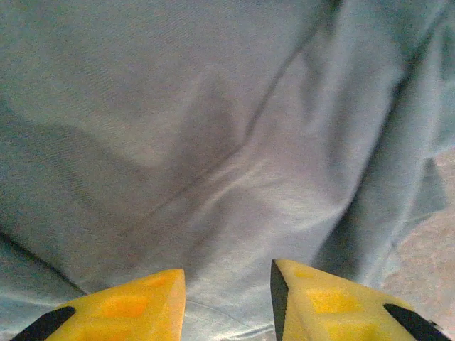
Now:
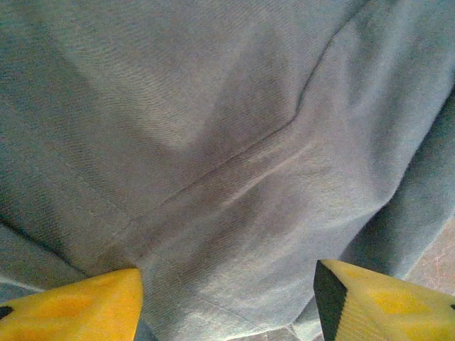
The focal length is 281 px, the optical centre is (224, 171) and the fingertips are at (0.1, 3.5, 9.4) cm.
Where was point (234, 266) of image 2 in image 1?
[212, 270]
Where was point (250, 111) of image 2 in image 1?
[209, 141]
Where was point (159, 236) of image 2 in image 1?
[143, 248]
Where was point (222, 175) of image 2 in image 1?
[190, 192]
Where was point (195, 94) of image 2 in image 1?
[159, 130]
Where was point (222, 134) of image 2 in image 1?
[186, 159]
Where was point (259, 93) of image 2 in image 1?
[214, 124]
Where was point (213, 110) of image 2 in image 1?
[176, 141]
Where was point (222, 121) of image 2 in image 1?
[184, 149]
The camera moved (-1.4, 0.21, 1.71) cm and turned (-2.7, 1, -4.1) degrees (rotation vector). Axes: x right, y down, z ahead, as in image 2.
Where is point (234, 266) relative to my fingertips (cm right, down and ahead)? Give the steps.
In image 1: (212, 270)
Lens distortion: small
Without the rotation = (212, 270) rotated by (2.7, -1, 4.1) degrees = (201, 254)
Parallax in x = 201 - 234 = -33 px
Pixels from centre = 201 - 224 = -23 px
Depth = (focal length · move right - pixels from centre · move ahead) / parallax = (281 · (-1.4) - (-23) · 1.71) / (-33) = (-393.4 - (-39.33)) / (-33) = -354.07 / (-33) = 10.7 cm
Right of the camera = (x - centre x) · depth / focal length = (234 - 224) · 10.7 / 281 = 0.4 cm
Down from the camera = (y - centre y) · depth / focal length = (266 - 171) · 10.7 / 281 = 3.6 cm
Offset = (right, down, depth) - fingertips = (0.4, 3.6, 10.7) - (0.1, 3.5, 9.4) = (0.3, 0.1, 1.3) cm
If I closed now, would that point be between the fingertips? maybe
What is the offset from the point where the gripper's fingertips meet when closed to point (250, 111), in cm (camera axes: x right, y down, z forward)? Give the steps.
In image 1: (209, 141)
Lens distortion: small
Without the rotation = (209, 141) rotated by (2.7, -1, 4.1) degrees = (207, 126)
Parallax in x = 207 - 250 = -43 px
Pixels from centre = 207 - 224 = -17 px
Depth = (focal length · move right - pixels from centre · move ahead) / parallax = (281 · (-1.4) - (-17) · 1.71) / (-43) = (-393.4 - (-29.07)) / (-43) = -364.33 / (-43) = 8.5 cm
Right of the camera = (x - centre x) · depth / focal length = (250 - 224) · 8.5 / 281 = 0.8 cm
Down from the camera = (y - centre y) · depth / focal length = (111 - 171) · 8.5 / 281 = -1.8 cm
Offset = (right, down, depth) - fingertips = (0.8, -1.8, 8.5) - (0.1, 3.5, 9.4) = (0.7, -5.3, -0.9) cm
If I closed now, would that point be between the fingertips? no
